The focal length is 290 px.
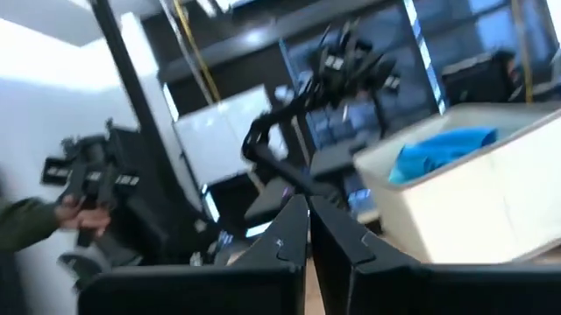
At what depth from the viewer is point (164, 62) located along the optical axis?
376.8 cm

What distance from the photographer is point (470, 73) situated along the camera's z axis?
229.2 centimetres

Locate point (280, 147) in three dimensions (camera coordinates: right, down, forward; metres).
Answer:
(-0.050, -0.150, 3.775)

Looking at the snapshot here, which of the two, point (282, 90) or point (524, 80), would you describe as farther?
point (282, 90)

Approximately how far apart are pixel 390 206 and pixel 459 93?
7.416 feet

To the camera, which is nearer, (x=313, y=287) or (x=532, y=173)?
(x=532, y=173)

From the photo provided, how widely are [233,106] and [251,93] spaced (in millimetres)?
287

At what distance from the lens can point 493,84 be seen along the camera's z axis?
2282 millimetres

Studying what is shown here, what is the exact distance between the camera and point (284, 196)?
123.6 centimetres

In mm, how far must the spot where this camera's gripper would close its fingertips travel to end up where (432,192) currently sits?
400

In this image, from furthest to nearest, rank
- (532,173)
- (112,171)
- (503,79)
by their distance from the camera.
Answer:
(503,79)
(112,171)
(532,173)

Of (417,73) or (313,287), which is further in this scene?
(417,73)

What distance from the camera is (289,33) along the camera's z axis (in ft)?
11.728

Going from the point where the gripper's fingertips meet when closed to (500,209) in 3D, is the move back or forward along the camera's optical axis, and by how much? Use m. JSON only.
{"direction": "forward", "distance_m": 0.340}

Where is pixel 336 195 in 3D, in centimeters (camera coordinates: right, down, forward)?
(14.0, 10.1, 77.7)

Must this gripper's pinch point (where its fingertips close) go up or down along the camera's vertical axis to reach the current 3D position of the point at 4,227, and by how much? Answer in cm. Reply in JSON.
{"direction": "down", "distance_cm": 10.7}

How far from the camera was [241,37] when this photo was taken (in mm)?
3623

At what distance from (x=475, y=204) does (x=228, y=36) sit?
373.7 cm

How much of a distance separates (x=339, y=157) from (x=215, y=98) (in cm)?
282.5

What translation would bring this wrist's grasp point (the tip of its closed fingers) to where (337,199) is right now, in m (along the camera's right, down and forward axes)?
(0.136, 0.092, 0.674)

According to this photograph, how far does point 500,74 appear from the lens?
2.268 meters

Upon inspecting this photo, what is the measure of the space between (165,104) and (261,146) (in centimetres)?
338.4

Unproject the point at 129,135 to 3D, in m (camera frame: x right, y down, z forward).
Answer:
(-1.589, -0.241, 2.886)

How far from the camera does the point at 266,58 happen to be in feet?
11.928

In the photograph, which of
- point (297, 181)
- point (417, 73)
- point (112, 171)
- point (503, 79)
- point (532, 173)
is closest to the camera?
point (532, 173)

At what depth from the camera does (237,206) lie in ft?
12.871

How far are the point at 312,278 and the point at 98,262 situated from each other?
4.461 feet
